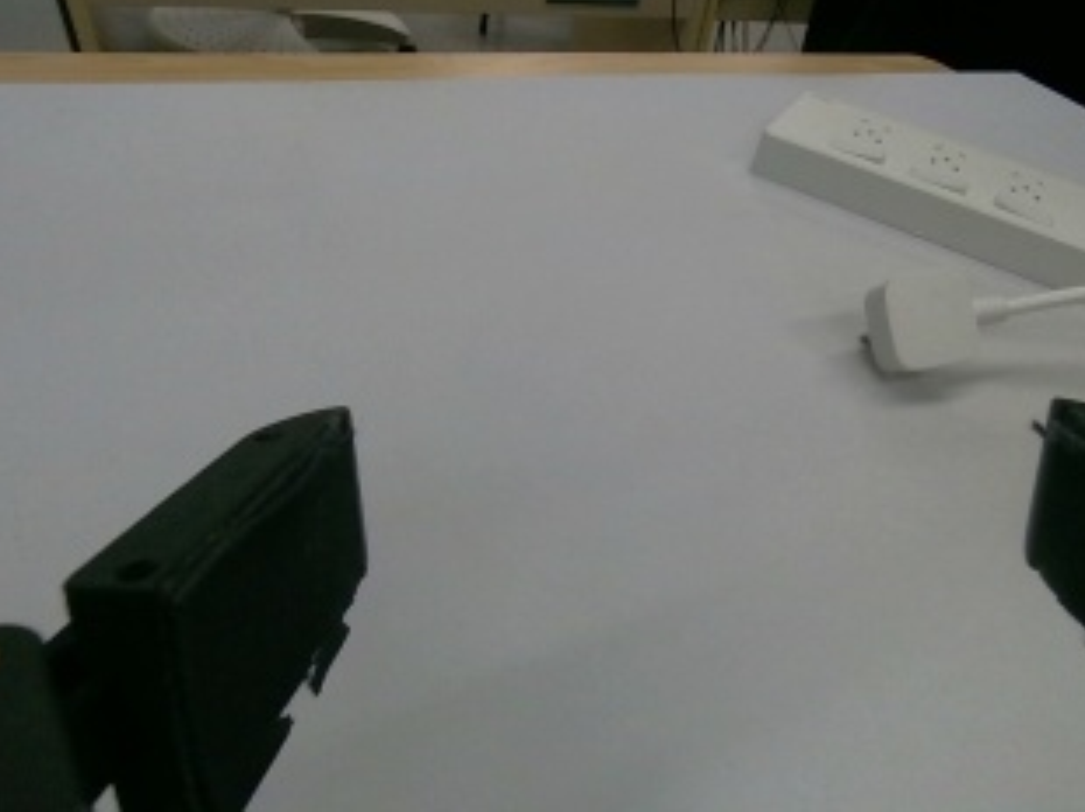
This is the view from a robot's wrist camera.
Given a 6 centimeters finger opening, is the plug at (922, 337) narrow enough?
yes
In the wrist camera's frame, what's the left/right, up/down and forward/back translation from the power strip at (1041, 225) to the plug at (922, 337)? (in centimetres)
9.6 centimeters to the left / 6.2 centimeters down / 9.1 centimeters back
